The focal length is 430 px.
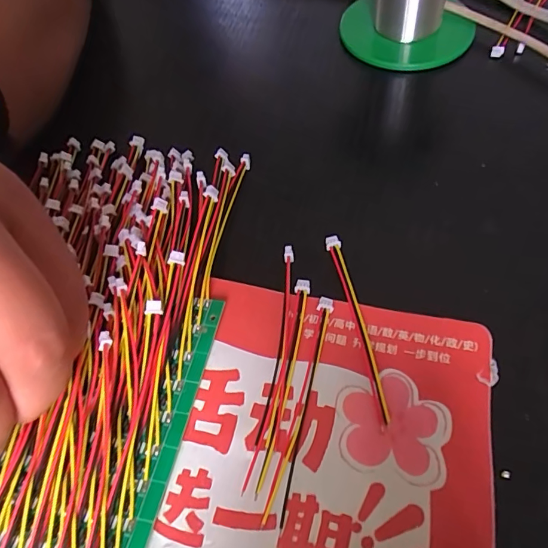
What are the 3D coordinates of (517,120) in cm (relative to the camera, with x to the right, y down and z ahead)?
(12.7, -7.9, 21.8)

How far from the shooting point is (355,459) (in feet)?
0.403

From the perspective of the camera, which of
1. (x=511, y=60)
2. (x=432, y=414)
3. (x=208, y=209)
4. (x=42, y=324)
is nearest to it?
(x=42, y=324)

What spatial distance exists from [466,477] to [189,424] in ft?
0.274

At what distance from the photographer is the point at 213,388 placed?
0.140m

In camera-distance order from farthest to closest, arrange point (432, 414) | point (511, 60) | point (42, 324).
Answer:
1. point (511, 60)
2. point (432, 414)
3. point (42, 324)

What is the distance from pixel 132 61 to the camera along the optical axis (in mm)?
344

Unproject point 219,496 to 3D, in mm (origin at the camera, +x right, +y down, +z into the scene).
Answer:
(-15, 65, 124)

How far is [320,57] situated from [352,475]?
215mm

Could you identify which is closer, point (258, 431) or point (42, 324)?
point (42, 324)

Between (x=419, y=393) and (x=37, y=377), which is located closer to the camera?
(x=37, y=377)

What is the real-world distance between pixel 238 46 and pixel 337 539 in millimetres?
282

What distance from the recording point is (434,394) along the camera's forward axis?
131mm

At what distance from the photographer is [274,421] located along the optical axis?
0.435 ft

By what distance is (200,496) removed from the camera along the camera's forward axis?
0.411ft

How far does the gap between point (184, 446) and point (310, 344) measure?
0.051 metres

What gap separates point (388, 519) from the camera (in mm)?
110

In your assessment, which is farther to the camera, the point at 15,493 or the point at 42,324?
the point at 15,493

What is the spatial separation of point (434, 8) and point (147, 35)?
208 mm

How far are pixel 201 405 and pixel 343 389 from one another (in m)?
0.046

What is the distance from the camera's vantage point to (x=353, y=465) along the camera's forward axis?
0.399ft

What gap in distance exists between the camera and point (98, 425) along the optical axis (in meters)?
0.134

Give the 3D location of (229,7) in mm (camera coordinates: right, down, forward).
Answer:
(-25, -160, 272)
